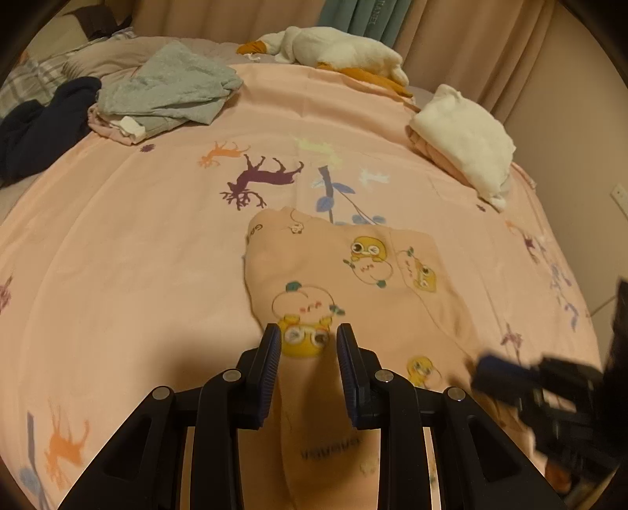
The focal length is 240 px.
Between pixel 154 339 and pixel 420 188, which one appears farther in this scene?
pixel 420 188

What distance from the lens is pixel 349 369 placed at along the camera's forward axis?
81 mm

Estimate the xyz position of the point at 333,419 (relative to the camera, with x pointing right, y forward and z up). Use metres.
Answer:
(0.011, 0.112, -0.081)

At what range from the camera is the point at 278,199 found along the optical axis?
0.837ft

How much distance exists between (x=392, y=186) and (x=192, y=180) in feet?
0.919

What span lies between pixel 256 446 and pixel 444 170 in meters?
0.582

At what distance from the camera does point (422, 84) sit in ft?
3.046

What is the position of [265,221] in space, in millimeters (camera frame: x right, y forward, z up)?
(-37, 187, 38)

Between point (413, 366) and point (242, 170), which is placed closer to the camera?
point (413, 366)

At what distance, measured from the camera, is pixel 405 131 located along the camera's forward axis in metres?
0.443

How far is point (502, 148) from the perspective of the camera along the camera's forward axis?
39.1cm

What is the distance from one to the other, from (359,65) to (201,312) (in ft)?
2.399

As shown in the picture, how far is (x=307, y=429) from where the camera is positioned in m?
0.108

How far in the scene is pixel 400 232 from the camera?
22.0 centimetres

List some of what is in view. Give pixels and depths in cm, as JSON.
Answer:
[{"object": "peach cartoon-print garment", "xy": [353, 283], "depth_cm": 17.3}]

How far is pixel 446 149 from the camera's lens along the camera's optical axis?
41.2 cm

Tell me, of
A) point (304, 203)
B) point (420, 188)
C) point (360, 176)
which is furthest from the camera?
point (420, 188)

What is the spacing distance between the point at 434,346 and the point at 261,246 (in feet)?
0.483
